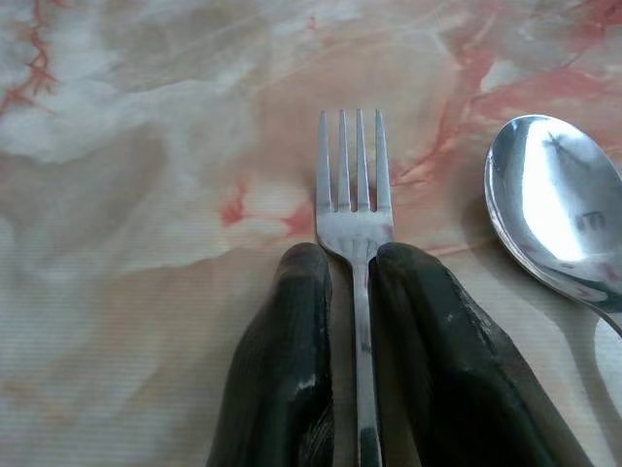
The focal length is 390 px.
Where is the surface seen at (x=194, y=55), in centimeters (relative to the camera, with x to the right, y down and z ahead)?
(-5.6, -8.5, 19.3)

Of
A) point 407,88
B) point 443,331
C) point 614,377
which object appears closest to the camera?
point 443,331

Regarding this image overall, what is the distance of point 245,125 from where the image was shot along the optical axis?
6.06 inches

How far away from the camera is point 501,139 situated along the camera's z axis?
0.382ft

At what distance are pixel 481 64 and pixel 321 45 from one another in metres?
0.076

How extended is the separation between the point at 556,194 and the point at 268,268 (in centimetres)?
8.0

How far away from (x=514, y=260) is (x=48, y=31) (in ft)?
0.860

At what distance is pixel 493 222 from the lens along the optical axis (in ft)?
0.353

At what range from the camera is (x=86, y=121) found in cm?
16.3

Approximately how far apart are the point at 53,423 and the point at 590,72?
0.223 metres

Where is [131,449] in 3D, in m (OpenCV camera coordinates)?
(-0.039, 0.048, 0.085)

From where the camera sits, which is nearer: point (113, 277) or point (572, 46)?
point (113, 277)

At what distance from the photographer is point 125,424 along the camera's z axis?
8.8 cm

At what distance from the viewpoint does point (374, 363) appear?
3.53 inches

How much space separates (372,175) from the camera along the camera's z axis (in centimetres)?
13.1

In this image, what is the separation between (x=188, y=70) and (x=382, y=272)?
0.475 ft

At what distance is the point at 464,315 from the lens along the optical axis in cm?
7.0

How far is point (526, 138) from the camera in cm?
11.2

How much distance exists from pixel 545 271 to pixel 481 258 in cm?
1.6

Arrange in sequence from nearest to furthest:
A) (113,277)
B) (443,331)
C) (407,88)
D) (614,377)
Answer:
(443,331) < (614,377) < (113,277) < (407,88)

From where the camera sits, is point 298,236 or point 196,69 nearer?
point 298,236

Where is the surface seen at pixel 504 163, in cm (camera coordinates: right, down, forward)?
(5.6, -1.8, 11.2)

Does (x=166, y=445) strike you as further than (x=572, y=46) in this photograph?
No
